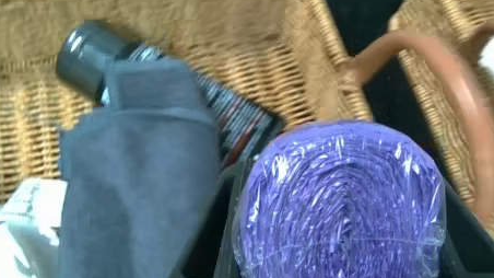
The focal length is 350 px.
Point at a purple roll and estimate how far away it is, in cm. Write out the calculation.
Position in the image: (339, 242)
Opposite edges: (234, 246), (442, 246)
Apparent span = 442 − 234 = 208 px
Physical span ≈ 4.8 cm
Depth = focal length × physical span ÷ apparent span = 350 × 4.8 ÷ 208 = 8.1 cm
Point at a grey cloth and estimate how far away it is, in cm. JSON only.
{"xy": [128, 204], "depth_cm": 17.9}
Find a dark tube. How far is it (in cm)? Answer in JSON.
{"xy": [101, 56], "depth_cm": 19.7}
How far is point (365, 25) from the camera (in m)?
0.299
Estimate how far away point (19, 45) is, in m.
0.220
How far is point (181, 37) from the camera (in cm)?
24.8
